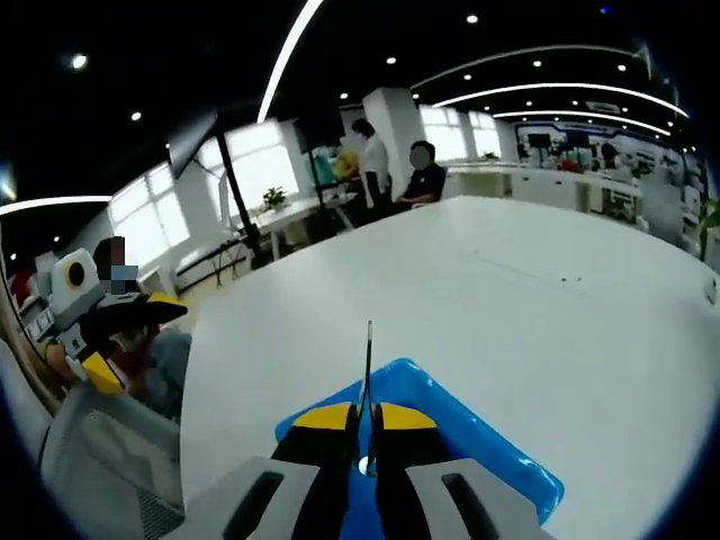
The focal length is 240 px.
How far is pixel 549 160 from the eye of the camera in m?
3.246

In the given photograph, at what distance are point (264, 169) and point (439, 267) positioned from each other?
4203mm

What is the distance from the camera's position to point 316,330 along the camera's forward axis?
0.345m

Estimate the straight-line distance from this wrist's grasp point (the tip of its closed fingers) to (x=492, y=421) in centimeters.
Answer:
12.4

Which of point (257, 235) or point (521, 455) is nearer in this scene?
point (521, 455)

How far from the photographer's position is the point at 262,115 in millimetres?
2937

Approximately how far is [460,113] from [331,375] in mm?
6593

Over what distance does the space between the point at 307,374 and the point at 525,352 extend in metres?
0.254

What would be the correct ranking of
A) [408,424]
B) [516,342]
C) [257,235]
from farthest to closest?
[257,235]
[516,342]
[408,424]

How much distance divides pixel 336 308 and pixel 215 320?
0.992ft

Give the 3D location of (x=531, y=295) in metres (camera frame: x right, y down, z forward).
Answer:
(0.247, 0.010, 0.286)

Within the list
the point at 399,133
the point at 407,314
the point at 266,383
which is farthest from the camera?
the point at 399,133

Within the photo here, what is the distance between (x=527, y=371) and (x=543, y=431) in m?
0.071

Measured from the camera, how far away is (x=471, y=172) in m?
2.561

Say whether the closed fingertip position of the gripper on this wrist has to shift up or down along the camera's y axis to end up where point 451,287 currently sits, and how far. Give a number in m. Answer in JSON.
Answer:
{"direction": "up", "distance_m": 0.063}

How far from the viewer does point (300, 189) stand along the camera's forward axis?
4.010 meters

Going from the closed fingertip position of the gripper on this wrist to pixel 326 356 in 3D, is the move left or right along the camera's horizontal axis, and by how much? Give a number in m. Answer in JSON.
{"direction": "left", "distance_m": 0.050}

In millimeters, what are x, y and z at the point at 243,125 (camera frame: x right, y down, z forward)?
(-2125, -2898, 3095)

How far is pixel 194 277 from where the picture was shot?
3549mm

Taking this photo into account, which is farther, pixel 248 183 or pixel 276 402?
pixel 248 183

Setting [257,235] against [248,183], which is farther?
[248,183]

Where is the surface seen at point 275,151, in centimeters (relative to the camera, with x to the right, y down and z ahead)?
(-157.9, -245.8, 354.3)

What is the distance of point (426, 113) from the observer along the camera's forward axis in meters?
4.076

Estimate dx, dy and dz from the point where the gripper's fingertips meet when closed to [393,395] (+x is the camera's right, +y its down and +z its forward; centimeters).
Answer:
(2.2, 3.1, 6.6)

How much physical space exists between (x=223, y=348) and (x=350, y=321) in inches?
9.09

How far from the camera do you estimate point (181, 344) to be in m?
0.720

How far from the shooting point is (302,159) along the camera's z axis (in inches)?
150.49
